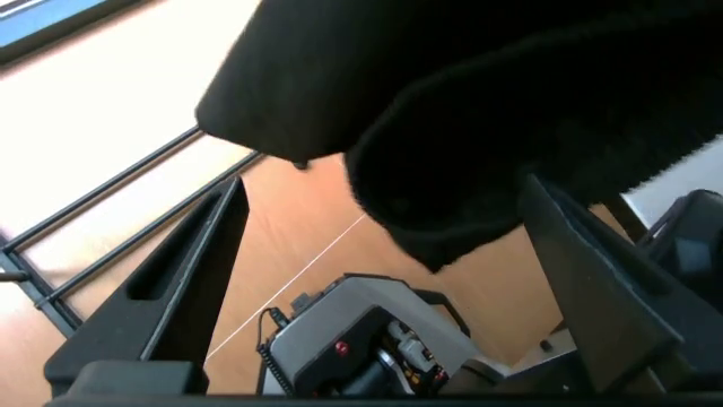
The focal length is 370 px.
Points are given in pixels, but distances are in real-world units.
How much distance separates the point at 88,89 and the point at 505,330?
1.529 meters

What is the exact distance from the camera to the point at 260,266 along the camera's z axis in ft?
3.608

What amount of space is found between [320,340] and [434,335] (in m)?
0.303

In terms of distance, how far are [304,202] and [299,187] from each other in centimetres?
5.3

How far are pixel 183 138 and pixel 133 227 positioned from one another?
28.9 cm

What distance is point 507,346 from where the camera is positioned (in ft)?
4.261

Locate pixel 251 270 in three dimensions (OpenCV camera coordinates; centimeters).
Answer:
(-31.7, 19.6, 109.0)

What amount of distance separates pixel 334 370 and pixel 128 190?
2.447ft

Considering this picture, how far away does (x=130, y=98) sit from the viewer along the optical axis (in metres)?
1.067

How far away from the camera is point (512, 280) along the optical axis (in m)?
1.364

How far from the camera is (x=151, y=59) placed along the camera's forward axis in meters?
1.105

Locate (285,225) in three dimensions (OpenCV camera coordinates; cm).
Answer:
(-22.7, 6.5, 114.2)

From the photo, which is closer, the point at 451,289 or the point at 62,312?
the point at 62,312

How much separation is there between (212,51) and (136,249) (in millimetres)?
648

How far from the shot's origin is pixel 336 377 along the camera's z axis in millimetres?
888

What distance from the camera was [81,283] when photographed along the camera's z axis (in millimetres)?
957

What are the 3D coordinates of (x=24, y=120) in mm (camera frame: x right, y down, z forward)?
(-894, -225, 977)

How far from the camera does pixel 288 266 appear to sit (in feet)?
3.689

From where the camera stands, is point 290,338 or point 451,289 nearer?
point 290,338

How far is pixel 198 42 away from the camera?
45.58 inches
